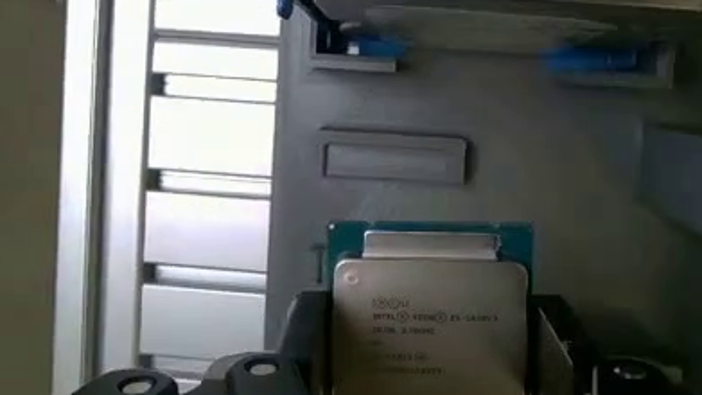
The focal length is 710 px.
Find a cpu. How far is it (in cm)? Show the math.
Pixel: (429, 331)
Opposite edges: (333, 335), (527, 338)
Size in pixels = sqrt((527 - 333)^2 + (338 - 335)^2) = 194 px
Actual size: about 3.8 cm
Depth = focal length * actual size / size in pixels = 710 * 3.8 / 194 = 13.9 cm
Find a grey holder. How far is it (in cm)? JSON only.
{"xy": [589, 142], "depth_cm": 27.1}
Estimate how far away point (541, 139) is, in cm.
27.2
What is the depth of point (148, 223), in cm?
28.7
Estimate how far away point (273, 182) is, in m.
0.277
